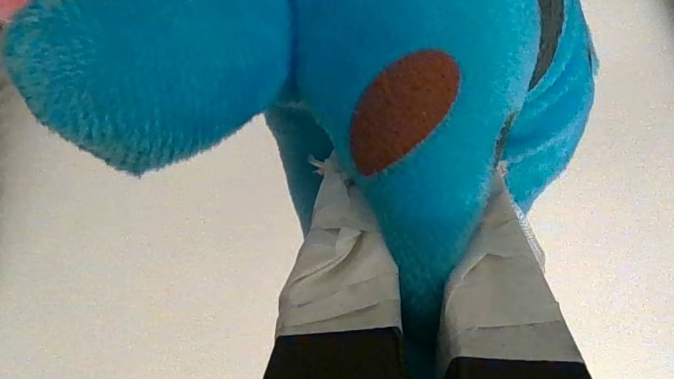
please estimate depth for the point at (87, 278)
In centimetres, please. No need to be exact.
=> 31 centimetres
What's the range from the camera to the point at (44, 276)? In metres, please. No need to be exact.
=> 0.31 metres
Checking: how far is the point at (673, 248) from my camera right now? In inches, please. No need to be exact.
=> 15 inches
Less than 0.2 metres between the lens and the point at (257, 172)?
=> no
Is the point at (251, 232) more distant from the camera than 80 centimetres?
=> no
